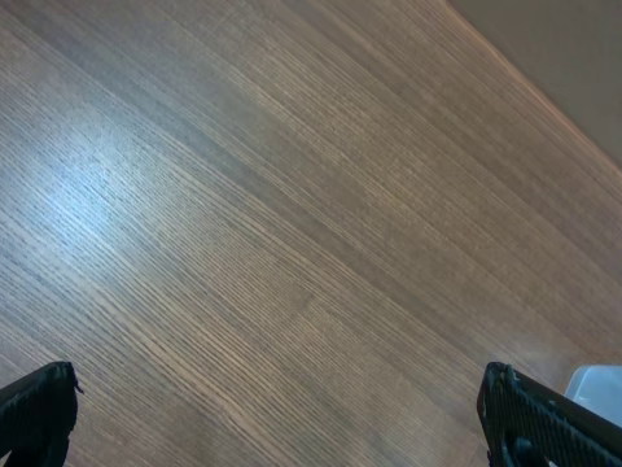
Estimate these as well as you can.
Input: what is distance of the surface at (x=158, y=170) to the camera
(Unit: centimetres) Tell me briefly.
Output: 27.6 centimetres, roughly.
Input: Say the depth of the surface at (x=384, y=49). (Unit: centimetres) Tell me briefly.
Output: I'd say 34.7 centimetres.
Input: which of the surface at (x=346, y=410) and the surface at (x=607, y=234) does the camera see from farther away
Tell me briefly.
Output: It's the surface at (x=607, y=234).
Input: Check whether the distance from the camera to the surface at (x=30, y=247) exceeds 38 centimetres. Reply YES or NO.
Output: NO
Input: I want to know how far the surface at (x=439, y=445) is from the camera. (Unit: centimetres) Tell me briefly.
Output: Roughly 29.6 centimetres from the viewpoint.
Input: What's the depth to the surface at (x=433, y=305), in centimetres? Tell me briefly.
Output: Approximately 31.6 centimetres.
